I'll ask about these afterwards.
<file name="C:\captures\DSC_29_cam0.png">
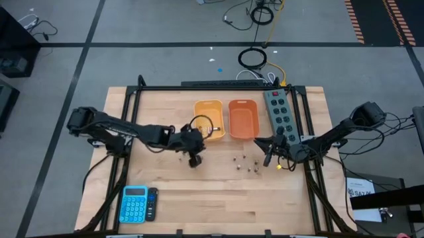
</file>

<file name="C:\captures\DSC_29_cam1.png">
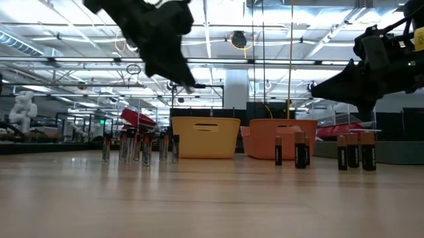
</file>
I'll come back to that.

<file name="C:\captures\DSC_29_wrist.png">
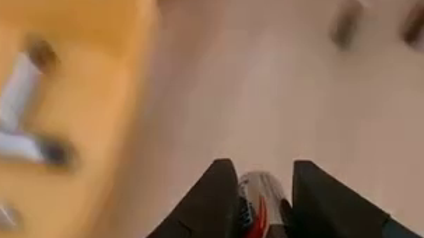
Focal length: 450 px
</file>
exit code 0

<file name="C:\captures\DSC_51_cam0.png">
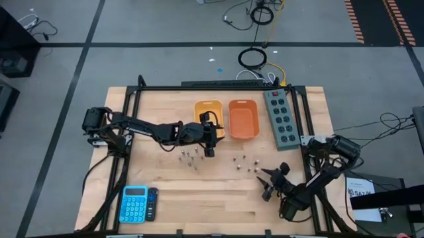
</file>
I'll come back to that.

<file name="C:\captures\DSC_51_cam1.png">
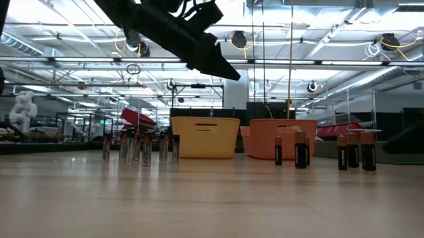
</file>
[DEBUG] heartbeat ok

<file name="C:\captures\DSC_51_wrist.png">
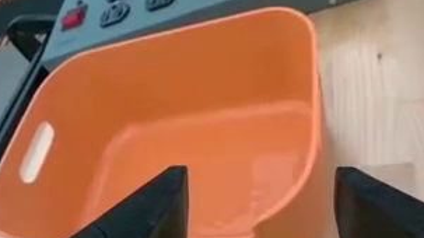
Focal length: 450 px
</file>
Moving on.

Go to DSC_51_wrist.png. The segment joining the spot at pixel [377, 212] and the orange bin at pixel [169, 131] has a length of 28.7 cm.
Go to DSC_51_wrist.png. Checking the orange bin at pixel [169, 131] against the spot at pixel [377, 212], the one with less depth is the spot at pixel [377, 212].
